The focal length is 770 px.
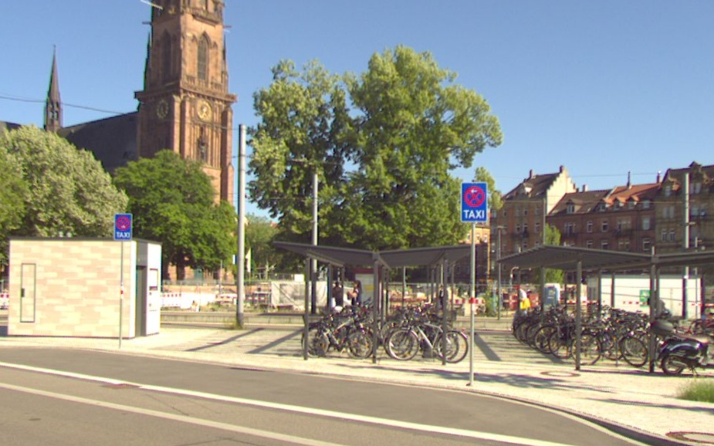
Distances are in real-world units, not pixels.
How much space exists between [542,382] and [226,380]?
571 centimetres

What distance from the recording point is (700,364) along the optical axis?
50.4 feet

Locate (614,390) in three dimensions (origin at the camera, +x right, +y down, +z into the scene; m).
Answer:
(4.33, 2.76, 13.09)

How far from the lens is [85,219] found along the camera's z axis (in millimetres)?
70459

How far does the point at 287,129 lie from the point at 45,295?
43957 mm

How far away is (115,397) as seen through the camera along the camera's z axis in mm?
10720

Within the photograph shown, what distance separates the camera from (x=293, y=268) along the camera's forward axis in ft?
213

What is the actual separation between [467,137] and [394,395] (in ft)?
166

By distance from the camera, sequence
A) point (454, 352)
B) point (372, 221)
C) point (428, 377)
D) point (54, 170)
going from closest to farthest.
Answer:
point (428, 377)
point (454, 352)
point (372, 221)
point (54, 170)

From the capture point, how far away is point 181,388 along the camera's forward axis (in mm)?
11895

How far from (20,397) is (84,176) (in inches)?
2641

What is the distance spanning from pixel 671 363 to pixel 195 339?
13924mm

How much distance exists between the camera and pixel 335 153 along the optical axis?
66332 millimetres

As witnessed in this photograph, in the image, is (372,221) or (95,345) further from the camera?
(372,221)

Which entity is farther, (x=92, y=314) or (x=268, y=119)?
(x=268, y=119)

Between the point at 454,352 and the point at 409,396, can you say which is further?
the point at 454,352

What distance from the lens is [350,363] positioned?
16826 mm

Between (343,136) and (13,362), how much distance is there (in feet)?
150

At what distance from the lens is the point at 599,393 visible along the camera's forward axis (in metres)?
12.3

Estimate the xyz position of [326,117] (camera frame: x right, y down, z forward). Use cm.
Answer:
(-285, -919, 6968)

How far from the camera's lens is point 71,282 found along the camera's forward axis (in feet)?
71.6

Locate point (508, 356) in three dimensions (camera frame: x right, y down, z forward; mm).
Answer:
(3774, 3254, 19405)

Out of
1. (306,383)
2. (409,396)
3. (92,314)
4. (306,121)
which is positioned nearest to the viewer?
(409,396)
